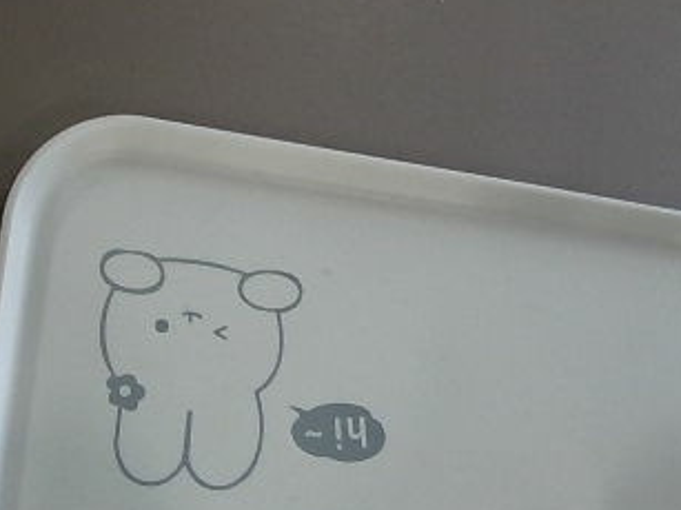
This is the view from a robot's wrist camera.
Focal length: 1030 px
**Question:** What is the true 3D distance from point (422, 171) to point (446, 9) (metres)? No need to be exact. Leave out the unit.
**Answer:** 0.06

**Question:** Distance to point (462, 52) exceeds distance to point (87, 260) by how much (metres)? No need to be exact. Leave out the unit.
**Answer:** 0.06

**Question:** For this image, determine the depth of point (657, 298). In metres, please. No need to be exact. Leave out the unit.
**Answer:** 0.35

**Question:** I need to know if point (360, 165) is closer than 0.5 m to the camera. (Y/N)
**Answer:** Y

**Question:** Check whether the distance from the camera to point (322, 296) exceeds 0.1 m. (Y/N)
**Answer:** Y

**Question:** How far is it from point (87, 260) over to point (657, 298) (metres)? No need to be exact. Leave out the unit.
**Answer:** 0.19

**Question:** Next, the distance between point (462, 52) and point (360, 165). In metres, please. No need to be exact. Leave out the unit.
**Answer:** 0.06

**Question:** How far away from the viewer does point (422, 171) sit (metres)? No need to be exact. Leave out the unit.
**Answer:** 0.32

